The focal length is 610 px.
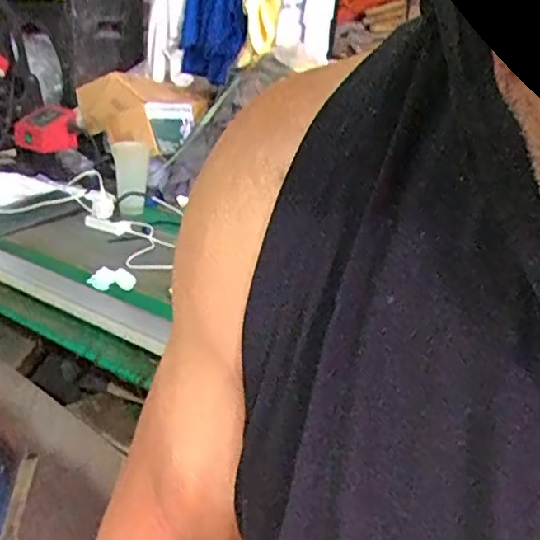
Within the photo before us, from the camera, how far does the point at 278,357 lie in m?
0.22

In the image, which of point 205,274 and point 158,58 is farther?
point 158,58

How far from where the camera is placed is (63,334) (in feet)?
3.62

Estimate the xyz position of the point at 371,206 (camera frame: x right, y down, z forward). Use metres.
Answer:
(0.034, -0.021, 0.205)

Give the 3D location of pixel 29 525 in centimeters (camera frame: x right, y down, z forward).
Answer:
(-62.0, 65.7, 158.7)

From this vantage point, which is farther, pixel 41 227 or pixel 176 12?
pixel 176 12

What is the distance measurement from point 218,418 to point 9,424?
1.61 meters

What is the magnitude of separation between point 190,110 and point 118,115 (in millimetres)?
213

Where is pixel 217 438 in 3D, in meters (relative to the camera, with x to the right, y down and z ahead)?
(-0.023, 0.073, 0.269)

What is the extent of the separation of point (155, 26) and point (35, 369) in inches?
45.81

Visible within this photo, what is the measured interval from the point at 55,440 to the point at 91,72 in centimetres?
113.2

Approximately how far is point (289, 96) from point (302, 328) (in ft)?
0.31

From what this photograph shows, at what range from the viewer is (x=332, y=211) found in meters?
0.21

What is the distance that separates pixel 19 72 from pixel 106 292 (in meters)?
0.98

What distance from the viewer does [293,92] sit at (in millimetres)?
244

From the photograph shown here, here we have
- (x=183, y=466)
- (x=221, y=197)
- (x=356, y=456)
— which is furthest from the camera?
(x=183, y=466)

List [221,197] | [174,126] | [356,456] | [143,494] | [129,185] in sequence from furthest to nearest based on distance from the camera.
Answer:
[174,126] > [129,185] > [143,494] > [221,197] > [356,456]

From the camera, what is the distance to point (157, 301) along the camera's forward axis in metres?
1.09

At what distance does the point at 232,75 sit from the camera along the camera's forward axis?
67.11 inches

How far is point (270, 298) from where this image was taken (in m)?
0.22

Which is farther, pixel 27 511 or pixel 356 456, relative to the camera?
pixel 27 511

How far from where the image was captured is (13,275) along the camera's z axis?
1.17 metres

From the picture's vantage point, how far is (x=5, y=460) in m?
1.65
